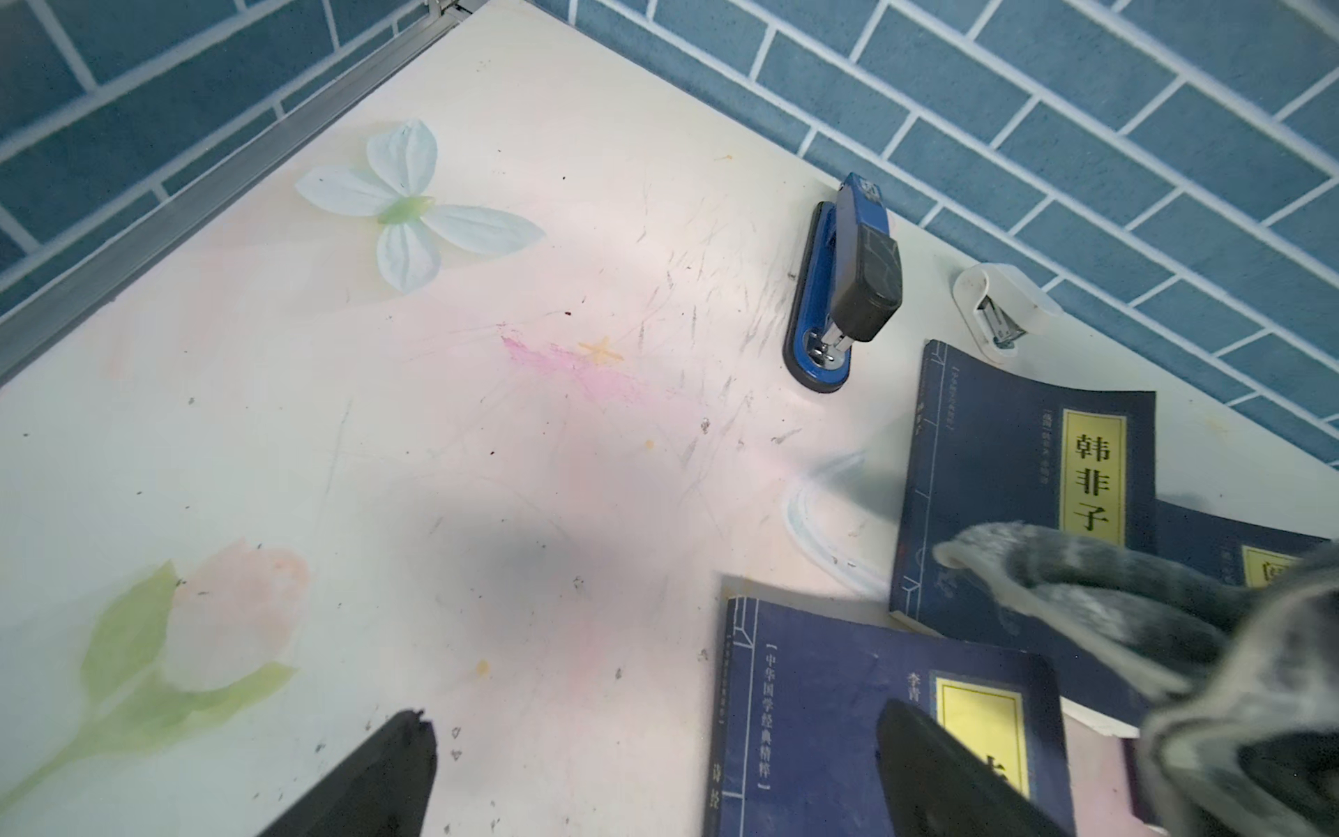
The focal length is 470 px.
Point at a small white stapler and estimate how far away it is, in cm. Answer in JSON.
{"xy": [1000, 304], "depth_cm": 31.9}
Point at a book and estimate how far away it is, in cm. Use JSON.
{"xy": [1015, 479], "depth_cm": 26.8}
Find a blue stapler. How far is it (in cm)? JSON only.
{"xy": [848, 283], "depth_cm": 23.8}
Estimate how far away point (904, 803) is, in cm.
8.2
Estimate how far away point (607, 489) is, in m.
0.216
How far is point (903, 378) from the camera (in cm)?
29.9
